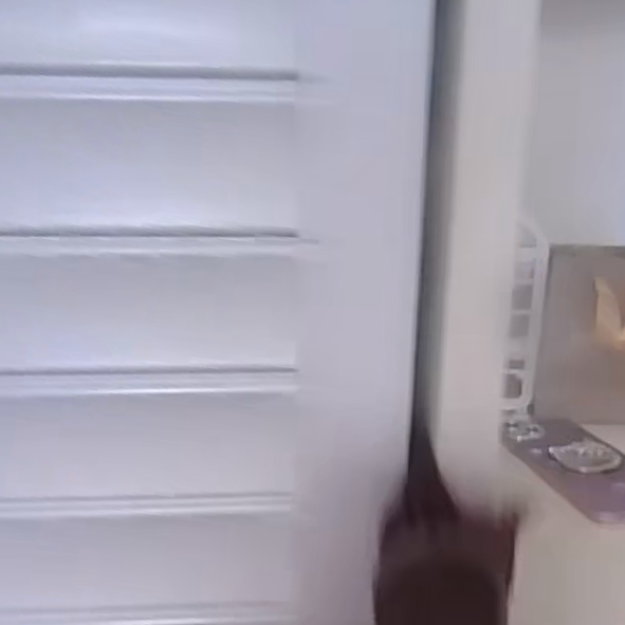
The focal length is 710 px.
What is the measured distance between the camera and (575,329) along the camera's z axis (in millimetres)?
662

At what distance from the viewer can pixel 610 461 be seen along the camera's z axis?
1.856ft

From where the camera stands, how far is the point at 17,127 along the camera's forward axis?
0.504m

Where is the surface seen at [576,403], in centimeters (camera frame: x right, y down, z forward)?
(25.4, 8.7, 67.7)

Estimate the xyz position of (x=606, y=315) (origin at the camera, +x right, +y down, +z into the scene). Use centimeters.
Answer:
(25.5, 0.3, 61.4)

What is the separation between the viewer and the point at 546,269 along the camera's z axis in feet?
2.135

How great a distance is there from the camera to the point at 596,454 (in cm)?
57.8

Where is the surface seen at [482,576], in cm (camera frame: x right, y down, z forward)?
(6.2, 9.6, 25.5)

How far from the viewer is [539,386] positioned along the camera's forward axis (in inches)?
26.84

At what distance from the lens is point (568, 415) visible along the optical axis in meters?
0.679

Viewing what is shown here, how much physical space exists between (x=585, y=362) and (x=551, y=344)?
35 millimetres

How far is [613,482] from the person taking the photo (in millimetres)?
538

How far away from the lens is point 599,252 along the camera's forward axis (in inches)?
27.35
